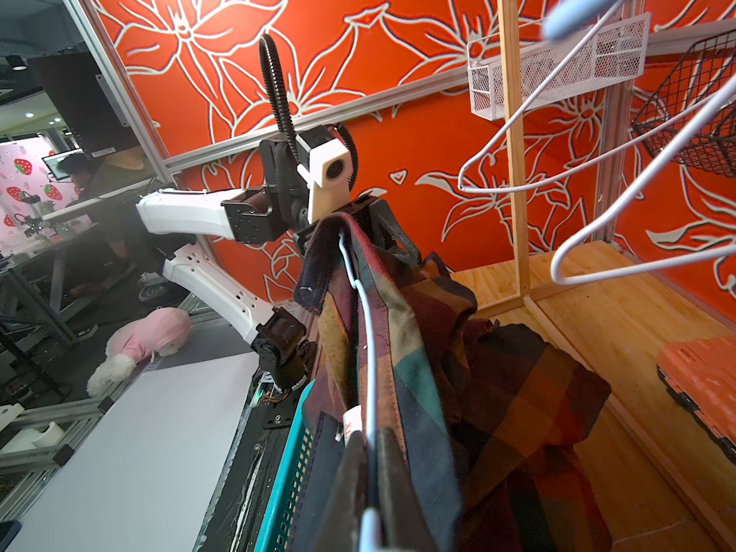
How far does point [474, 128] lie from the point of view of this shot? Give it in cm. 69.3 cm.
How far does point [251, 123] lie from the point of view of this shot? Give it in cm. 70.8 cm.
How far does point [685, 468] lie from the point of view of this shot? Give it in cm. 36.1 cm.
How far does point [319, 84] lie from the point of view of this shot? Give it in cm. 66.4 cm.
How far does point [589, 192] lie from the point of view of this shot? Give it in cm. 75.4 cm.
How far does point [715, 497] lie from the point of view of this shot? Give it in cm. 33.4 cm.
